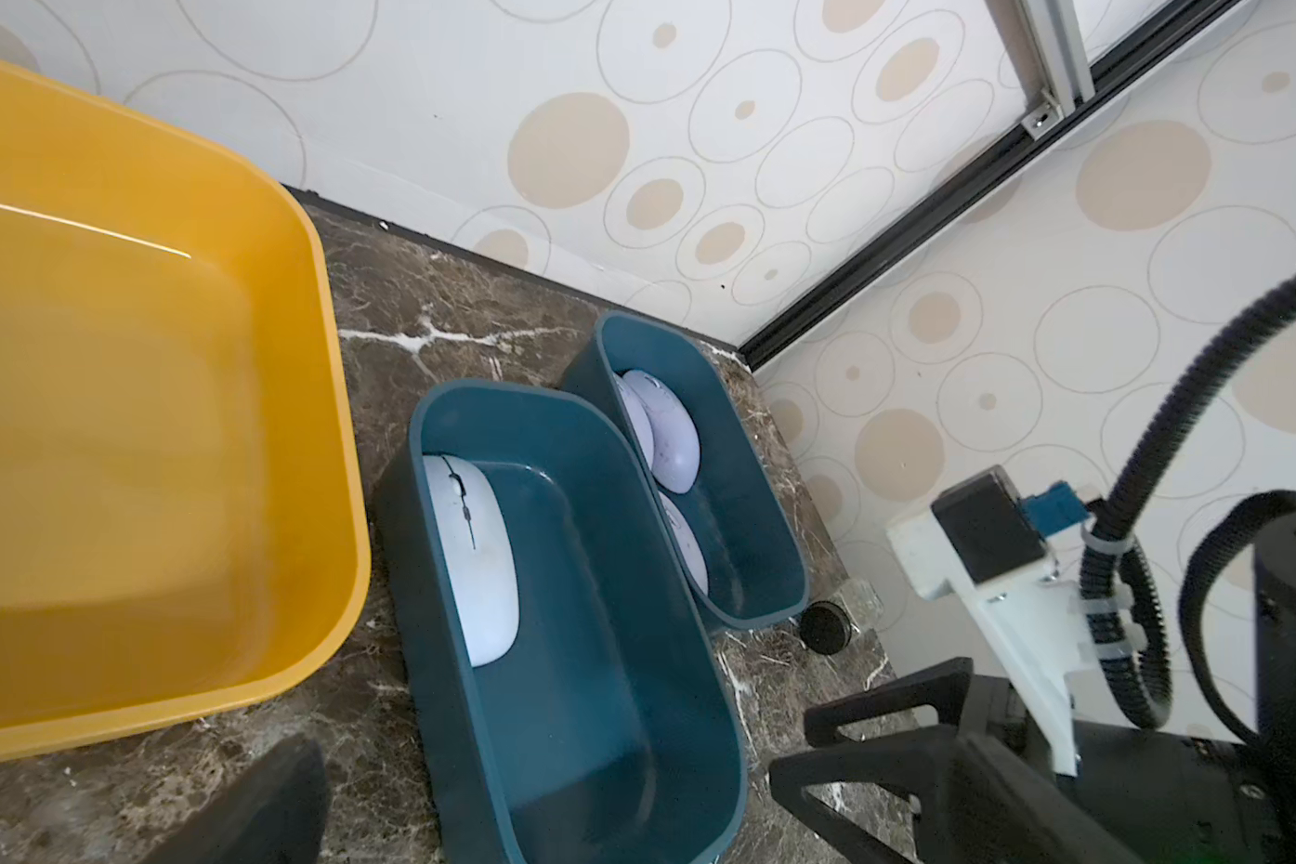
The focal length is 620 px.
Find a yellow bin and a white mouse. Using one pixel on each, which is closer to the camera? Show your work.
Yellow bin: at (58, 552), depth ≈ 23.0 cm
White mouse: at (466, 509), depth ≈ 33.9 cm
Comparison: 23.0 < 33.9
Closer: yellow bin
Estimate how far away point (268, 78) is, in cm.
38.3
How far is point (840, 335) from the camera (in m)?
0.810
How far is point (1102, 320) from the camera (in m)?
0.629
